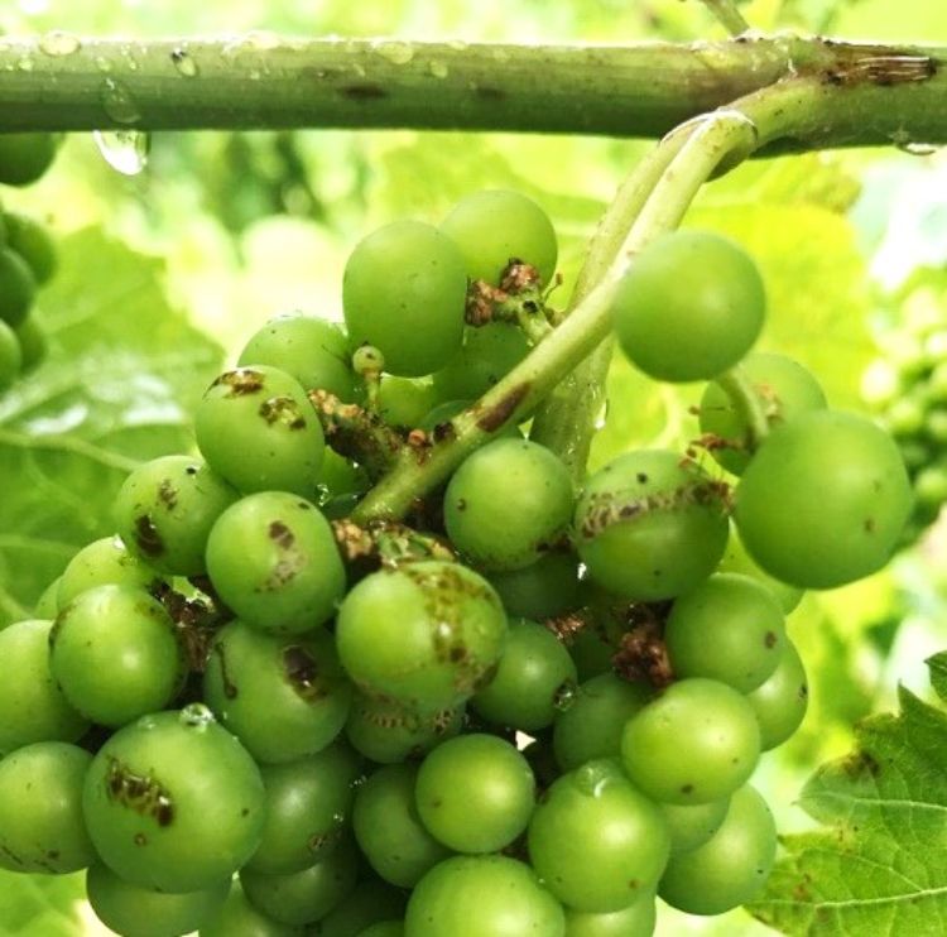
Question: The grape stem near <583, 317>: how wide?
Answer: 0.3 centimetres

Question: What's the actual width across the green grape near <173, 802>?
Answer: 1.4 centimetres

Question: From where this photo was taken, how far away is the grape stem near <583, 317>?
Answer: 20.2 centimetres

